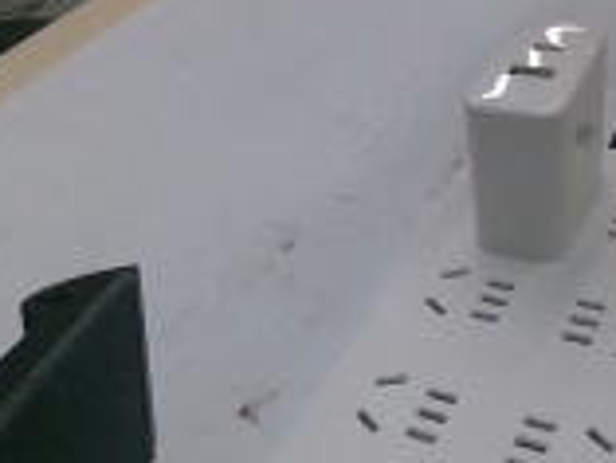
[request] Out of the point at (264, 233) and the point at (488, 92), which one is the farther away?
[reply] the point at (264, 233)
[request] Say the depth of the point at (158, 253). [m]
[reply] 0.325 m
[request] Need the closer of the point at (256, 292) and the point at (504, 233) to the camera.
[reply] the point at (504, 233)
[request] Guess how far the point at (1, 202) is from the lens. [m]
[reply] 0.373 m
